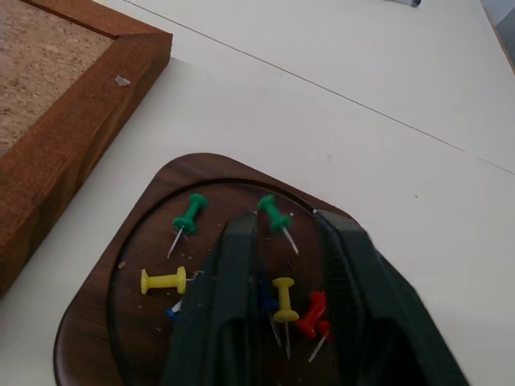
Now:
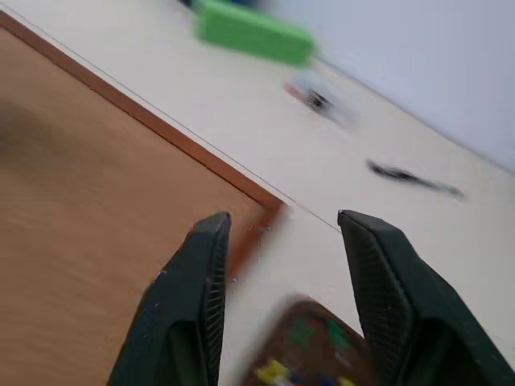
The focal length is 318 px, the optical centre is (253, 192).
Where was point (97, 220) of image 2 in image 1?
out of view
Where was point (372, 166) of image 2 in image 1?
out of view
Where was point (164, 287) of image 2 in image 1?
on the gripper
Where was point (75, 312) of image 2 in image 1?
out of view
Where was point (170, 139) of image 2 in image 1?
out of view
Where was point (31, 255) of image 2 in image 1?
out of view
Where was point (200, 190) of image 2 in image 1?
out of view
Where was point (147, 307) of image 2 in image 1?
on the gripper
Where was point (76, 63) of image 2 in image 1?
out of view
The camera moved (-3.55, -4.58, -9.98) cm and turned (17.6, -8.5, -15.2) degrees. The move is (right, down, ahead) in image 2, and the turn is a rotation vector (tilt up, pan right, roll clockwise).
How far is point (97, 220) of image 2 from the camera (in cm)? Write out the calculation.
In image 1: out of view, so can't triangulate
Depth ≈ 19.9 cm
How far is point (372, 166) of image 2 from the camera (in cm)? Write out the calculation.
In image 1: out of view, so can't triangulate
Depth ≈ 39.6 cm
